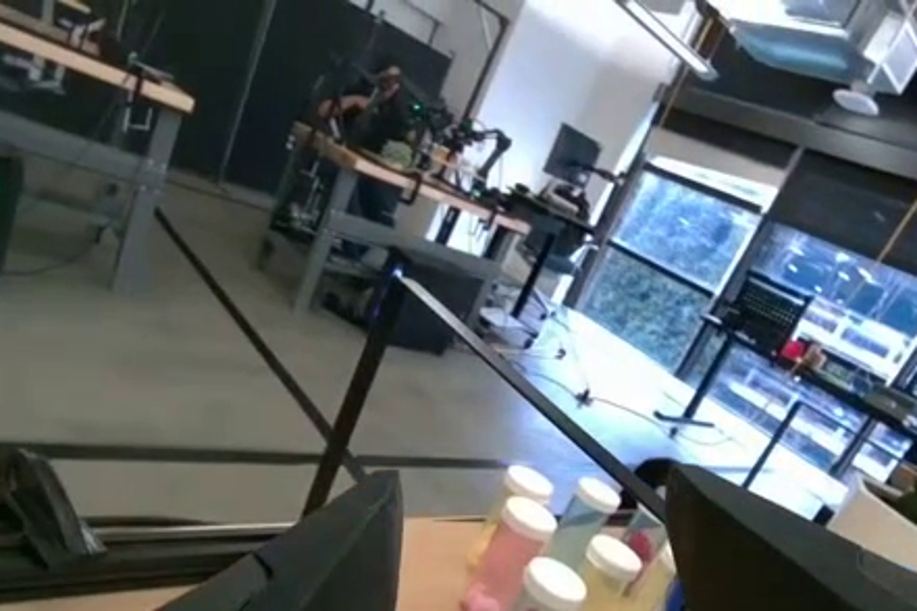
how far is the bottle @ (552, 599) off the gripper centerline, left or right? Looks like 2.2 centimetres to the right.
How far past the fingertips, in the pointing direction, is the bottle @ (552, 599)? Close to 12.9 centimetres.
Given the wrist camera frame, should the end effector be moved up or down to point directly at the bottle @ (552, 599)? Shift down, then it points at the bottle @ (552, 599).
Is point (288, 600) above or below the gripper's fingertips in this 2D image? Point (288, 600) appears below the gripper's fingertips in the 2D image.
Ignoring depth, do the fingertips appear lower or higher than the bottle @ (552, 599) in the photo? The fingertips are higher in the photo.
